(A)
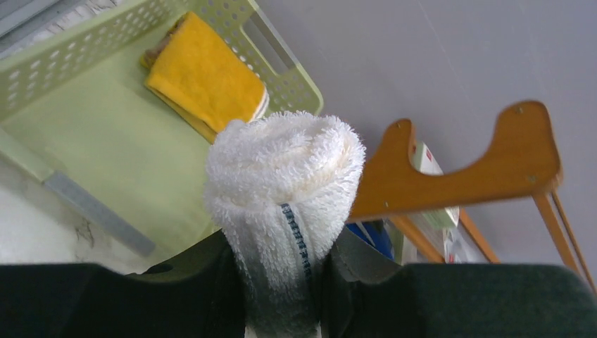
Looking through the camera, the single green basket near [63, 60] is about 22.9 cm away.
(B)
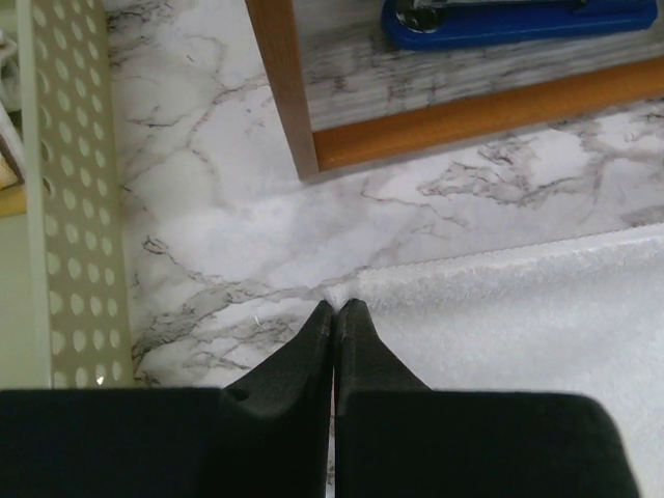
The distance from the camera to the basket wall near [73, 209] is 19.6 cm.
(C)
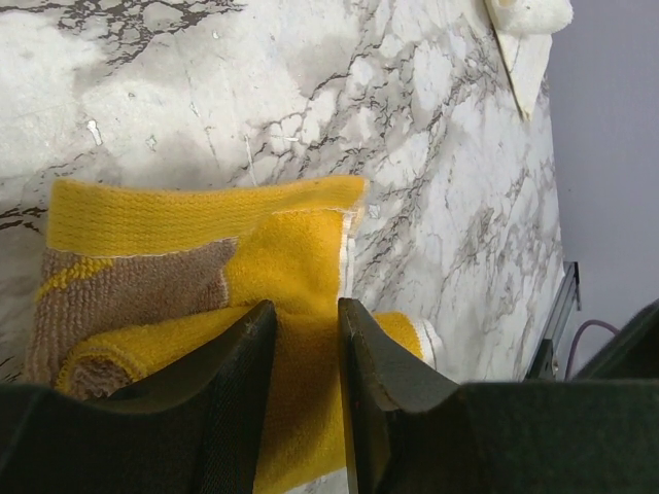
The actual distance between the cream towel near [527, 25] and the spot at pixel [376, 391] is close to 43.9 cm.
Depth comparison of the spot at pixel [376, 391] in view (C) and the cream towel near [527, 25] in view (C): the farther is the cream towel near [527, 25] in view (C).
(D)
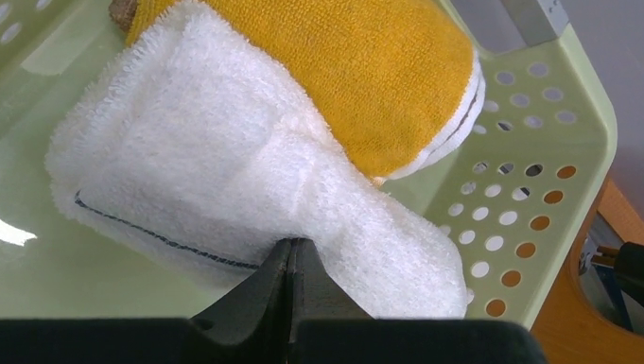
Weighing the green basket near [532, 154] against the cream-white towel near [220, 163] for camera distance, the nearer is the cream-white towel.
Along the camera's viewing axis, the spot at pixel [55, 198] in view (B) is 18.3 cm out.
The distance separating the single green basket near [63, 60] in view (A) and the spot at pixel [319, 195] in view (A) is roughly 24.8 cm.
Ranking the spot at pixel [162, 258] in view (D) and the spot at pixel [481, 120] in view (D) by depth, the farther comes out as the spot at pixel [481, 120] in view (D).
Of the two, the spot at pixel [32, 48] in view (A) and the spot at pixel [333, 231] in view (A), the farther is the spot at pixel [32, 48] in view (A).
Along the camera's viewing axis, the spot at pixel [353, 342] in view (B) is 10.3 cm out.
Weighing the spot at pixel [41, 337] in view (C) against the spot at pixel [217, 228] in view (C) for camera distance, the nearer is the spot at pixel [41, 337] in view (C).
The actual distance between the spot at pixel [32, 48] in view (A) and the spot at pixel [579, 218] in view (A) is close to 69.9 cm.
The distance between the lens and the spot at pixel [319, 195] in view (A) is 9.3 cm.
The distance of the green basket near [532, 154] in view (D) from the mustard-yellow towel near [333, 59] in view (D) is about 12.5 cm.
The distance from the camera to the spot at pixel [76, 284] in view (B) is 18.9 cm.
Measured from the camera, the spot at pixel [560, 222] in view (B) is 24.4 cm away.
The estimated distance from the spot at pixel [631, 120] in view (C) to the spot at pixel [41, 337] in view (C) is 69.8 cm.
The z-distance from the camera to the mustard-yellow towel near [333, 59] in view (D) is 14.6 cm.
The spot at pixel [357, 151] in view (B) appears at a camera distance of 22.5 cm.
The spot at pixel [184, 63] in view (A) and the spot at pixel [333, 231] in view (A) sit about 28.1 cm from each other.
